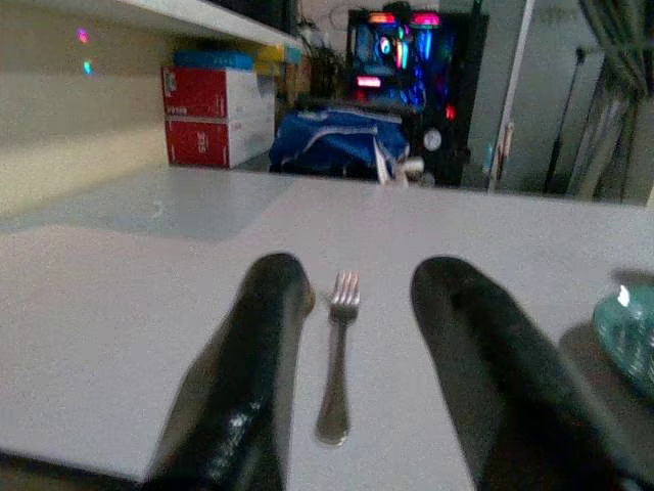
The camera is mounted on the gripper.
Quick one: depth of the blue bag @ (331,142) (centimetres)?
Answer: 89.3 centimetres
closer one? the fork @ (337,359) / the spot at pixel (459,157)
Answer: the fork @ (337,359)
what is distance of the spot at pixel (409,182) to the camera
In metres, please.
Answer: 0.918 metres
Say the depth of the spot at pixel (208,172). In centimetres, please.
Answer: 84.7 centimetres
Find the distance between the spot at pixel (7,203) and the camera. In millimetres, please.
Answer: 596 millimetres
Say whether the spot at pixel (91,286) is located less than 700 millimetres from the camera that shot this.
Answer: yes
